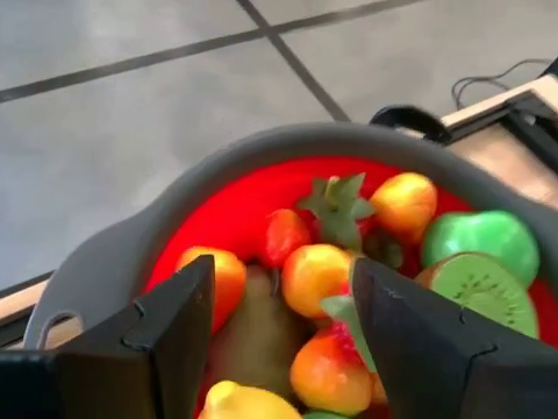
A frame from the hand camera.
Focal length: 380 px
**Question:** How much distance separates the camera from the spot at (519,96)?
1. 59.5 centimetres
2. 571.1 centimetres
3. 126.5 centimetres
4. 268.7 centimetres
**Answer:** 1

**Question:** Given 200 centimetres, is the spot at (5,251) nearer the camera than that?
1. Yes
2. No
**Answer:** 1

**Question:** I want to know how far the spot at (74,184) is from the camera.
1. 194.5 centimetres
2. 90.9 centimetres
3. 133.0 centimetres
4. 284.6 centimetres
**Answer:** 3

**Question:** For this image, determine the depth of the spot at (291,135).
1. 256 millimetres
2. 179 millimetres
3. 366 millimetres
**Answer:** 2

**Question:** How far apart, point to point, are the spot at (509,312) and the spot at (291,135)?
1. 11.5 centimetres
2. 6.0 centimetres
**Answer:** 1

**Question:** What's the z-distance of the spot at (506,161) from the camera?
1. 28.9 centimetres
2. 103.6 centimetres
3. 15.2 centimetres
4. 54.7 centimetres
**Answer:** 4

